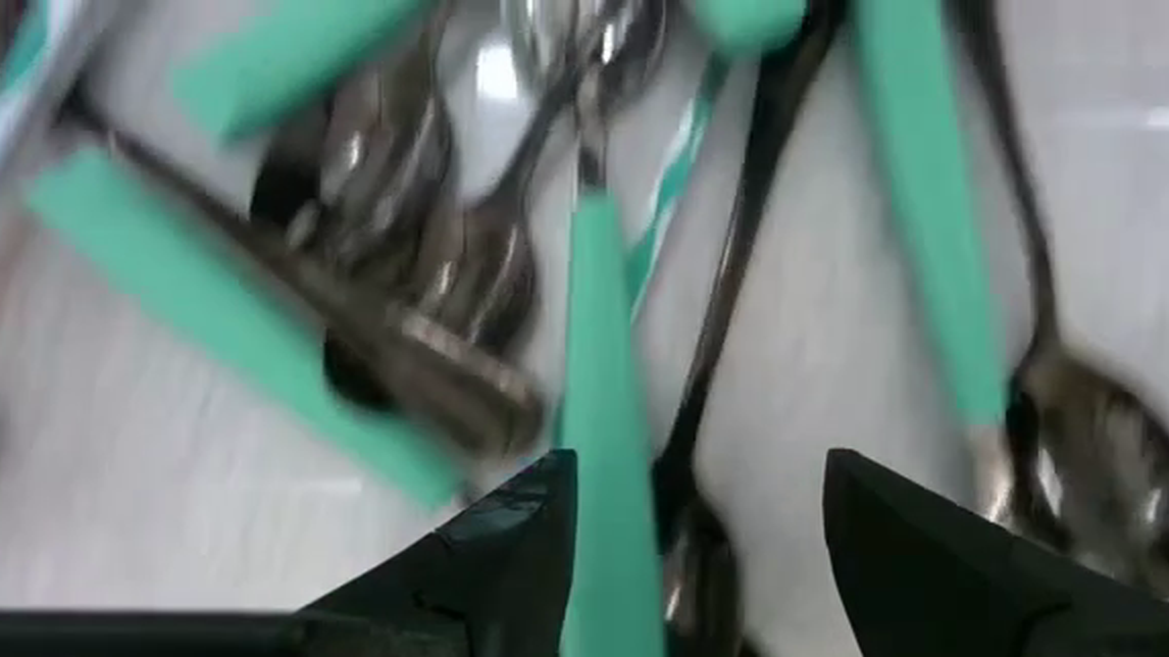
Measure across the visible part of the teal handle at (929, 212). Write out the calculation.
True size: about 1.7 cm
Endpoints: (898, 218), (975, 204)
Size in pixels = sqrt((975 - 898)^2 + (218 - 204)^2) = 78 px
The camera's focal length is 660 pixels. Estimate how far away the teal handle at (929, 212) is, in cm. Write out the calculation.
Distance from the camera = focal length * true size / size in pixels = 660 * 1.7 / 78 = 14.4 cm
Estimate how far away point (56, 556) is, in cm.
14.1
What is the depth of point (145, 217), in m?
0.14
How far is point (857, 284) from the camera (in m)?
0.15
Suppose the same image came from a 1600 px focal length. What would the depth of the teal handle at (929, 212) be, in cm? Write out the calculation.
Distance from the camera = focal length * true size / size in pixels = 1600 * 1.7 / 78 = 34.9 cm
